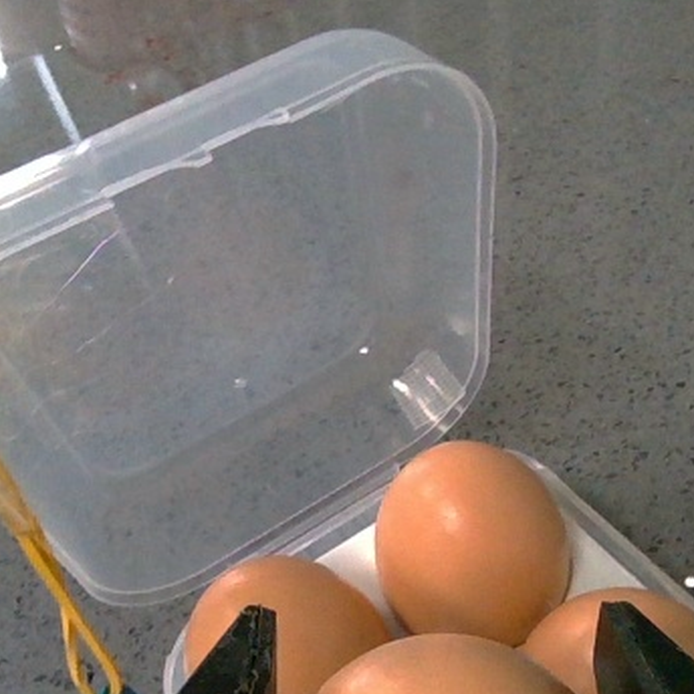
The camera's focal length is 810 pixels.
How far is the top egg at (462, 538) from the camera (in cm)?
16.7
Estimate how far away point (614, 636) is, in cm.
8.9
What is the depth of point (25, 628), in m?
0.229
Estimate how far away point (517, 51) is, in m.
0.413
